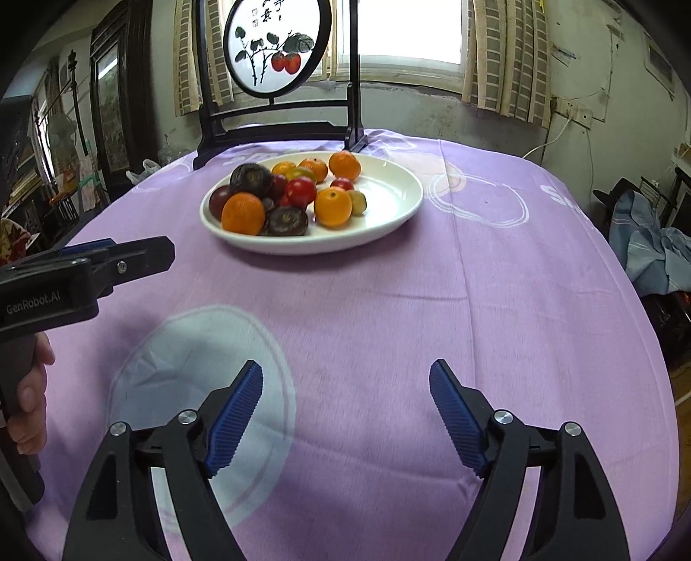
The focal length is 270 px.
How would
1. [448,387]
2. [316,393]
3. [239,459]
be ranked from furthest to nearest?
[316,393] → [239,459] → [448,387]

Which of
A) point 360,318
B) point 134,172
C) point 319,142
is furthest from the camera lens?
point 134,172

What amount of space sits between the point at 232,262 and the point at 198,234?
0.09 m

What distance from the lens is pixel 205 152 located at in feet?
1.58

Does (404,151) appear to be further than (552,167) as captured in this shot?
No

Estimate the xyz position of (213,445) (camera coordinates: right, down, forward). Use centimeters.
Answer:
(-4.0, 4.5, 6.3)

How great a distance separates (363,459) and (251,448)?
6.3 cm

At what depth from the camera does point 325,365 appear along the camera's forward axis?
164 mm

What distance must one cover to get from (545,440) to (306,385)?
0.431 feet

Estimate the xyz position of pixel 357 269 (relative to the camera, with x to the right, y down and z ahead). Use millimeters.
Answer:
(9, -20, 226)

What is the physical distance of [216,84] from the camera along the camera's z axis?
31.36 inches

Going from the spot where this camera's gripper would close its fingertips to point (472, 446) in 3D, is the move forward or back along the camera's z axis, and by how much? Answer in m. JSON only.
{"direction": "back", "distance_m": 0.061}

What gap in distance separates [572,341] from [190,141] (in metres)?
1.69

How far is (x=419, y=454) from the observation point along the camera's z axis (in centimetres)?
12.2

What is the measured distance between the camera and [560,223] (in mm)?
276

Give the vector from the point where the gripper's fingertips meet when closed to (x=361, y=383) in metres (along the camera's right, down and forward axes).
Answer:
(0.008, 0.018, 0.026)

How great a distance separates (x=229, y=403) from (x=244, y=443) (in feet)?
0.22

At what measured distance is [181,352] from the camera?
0.17 m

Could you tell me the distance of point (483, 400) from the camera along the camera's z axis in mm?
81

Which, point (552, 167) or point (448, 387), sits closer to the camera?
point (448, 387)

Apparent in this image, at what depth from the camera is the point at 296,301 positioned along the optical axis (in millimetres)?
201

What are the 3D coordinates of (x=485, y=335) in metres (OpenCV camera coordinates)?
(0.101, 0.030, 0.174)

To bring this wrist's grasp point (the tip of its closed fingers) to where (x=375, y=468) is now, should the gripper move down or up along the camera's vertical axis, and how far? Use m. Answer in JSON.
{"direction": "down", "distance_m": 0.055}

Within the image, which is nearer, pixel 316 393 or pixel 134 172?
pixel 316 393

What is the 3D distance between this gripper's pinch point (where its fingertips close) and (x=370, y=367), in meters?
0.04

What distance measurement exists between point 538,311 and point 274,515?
23.9 cm

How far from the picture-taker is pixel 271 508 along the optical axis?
101 mm
